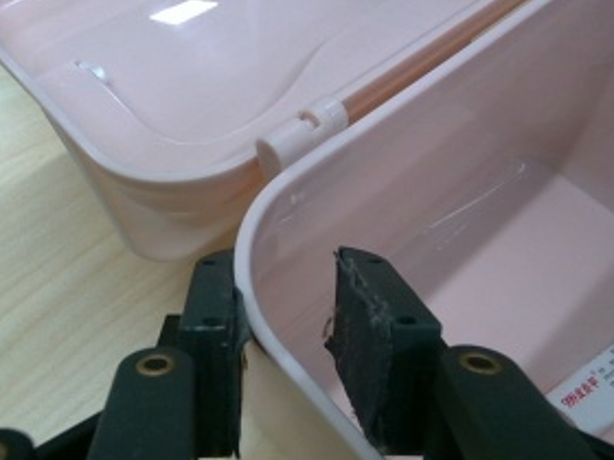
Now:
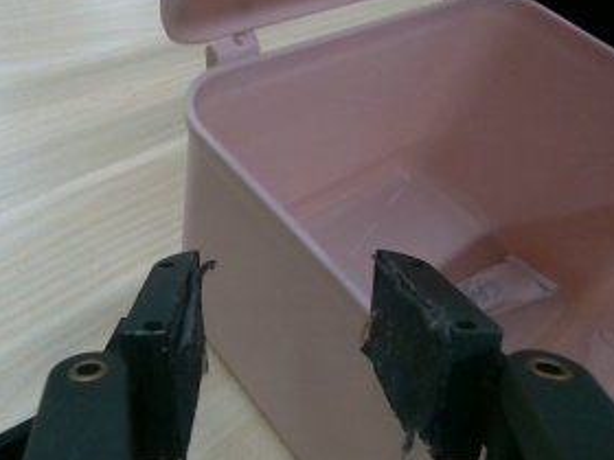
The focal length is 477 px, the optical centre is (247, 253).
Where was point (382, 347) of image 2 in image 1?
on the gripper
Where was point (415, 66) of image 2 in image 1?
[564, 44]
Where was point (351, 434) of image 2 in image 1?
out of view
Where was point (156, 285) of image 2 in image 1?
on the gripper
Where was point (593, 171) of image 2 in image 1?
out of view
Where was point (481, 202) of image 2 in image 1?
out of view
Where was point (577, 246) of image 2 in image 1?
out of view
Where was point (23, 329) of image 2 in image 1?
out of view
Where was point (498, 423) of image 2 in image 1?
on the gripper
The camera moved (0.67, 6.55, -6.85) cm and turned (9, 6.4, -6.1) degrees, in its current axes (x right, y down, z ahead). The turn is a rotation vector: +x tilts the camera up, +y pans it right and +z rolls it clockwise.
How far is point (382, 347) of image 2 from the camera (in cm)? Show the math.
In image 1: it moves with the camera, so can't triangulate
Depth by eye ≈ 9.5 cm
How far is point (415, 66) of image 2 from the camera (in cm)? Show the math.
In image 1: (564, 44)
Lens distortion: small
Corrected for the turn = (564, 44) rotated by (-9, -6.4, 6.1) degrees = (494, 166)
Shift in y = 166 - 66 = 100 px
Pixels from centre = 166 - 253 = -87 px
Depth = (focal length × move down - pixels from centre × move ahead) / shift = (477 × 6.55 - (-87) × (-6.85)) / 100 = (3124.35 - 595.95) / 100 = 2528.4 / 100 = 25.3 cm
